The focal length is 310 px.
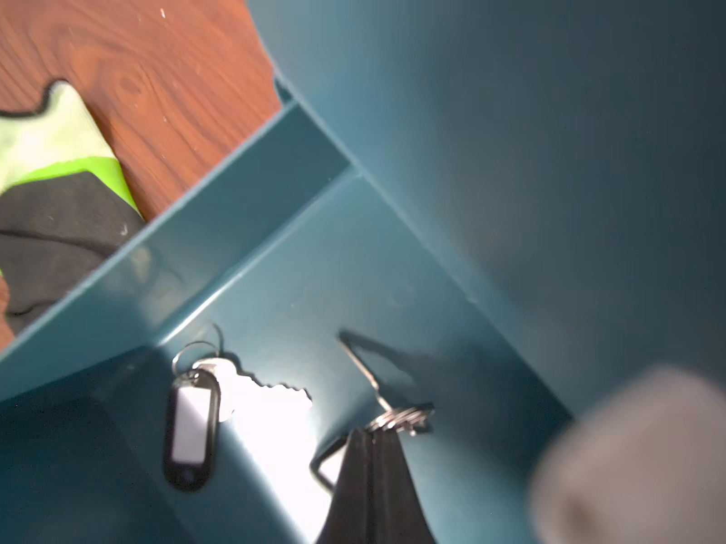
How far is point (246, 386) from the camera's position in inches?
5.82

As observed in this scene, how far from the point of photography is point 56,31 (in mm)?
252

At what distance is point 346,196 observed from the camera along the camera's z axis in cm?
16.0

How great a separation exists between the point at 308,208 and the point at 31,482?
14.2 cm

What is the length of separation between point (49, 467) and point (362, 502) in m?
0.13

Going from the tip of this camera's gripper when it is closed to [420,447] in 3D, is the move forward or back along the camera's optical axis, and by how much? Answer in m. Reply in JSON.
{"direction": "forward", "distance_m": 0.052}

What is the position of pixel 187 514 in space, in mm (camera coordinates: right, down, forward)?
(-81, 104, 137)

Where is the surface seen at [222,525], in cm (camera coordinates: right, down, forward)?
(-6.5, 10.9, 13.8)

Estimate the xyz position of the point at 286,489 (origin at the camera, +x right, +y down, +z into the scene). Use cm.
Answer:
(-3.6, 9.6, 14.3)

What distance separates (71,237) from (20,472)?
0.534 ft

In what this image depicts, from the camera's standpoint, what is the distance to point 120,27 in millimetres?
257

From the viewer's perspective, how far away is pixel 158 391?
14.6cm

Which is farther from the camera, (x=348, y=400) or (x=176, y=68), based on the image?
(x=176, y=68)

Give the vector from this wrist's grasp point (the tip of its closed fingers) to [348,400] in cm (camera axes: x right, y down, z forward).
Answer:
(-0.6, 0.8, 5.4)

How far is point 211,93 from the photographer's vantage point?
0.830 feet

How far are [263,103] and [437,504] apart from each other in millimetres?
283

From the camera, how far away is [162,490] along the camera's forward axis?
0.453 feet

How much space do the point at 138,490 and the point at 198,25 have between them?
0.32m

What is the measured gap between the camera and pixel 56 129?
22.5cm

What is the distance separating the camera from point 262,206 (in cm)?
12.7

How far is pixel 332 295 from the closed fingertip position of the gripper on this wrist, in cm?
7.3

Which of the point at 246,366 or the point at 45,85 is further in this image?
the point at 45,85

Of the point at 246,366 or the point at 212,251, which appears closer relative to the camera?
the point at 212,251

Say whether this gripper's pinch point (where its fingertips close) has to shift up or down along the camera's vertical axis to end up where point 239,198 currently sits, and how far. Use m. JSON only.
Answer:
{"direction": "up", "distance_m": 0.076}

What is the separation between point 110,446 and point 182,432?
0.03 metres
